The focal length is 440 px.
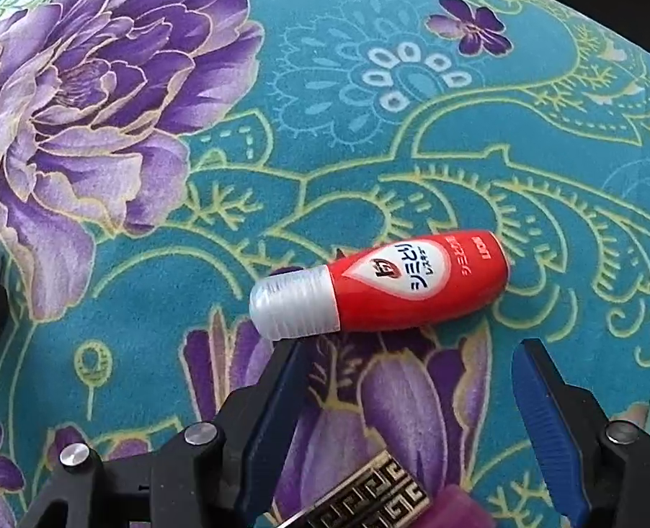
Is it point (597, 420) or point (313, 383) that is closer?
point (597, 420)

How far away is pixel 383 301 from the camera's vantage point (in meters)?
0.116

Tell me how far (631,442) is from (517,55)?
0.181 metres

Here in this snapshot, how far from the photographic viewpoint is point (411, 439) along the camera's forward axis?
0.120 m

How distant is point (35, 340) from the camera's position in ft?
0.402

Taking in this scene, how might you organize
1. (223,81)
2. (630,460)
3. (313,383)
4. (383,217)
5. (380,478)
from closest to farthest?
(630,460) < (380,478) < (313,383) < (383,217) < (223,81)

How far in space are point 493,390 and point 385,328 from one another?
0.133 ft

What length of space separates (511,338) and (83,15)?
10.25 inches

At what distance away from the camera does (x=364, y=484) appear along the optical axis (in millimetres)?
103

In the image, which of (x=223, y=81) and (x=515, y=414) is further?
(x=223, y=81)

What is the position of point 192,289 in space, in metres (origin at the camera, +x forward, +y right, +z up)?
(0.134, -0.041, -0.008)

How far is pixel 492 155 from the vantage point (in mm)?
156

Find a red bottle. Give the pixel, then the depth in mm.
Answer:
(388, 288), 116 mm

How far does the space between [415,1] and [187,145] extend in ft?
0.444

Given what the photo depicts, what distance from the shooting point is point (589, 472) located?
6.1 cm

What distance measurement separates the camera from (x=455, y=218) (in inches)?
5.79

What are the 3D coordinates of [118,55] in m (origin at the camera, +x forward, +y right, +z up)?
(0.177, -0.102, 0.094)

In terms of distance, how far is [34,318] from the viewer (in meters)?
0.126
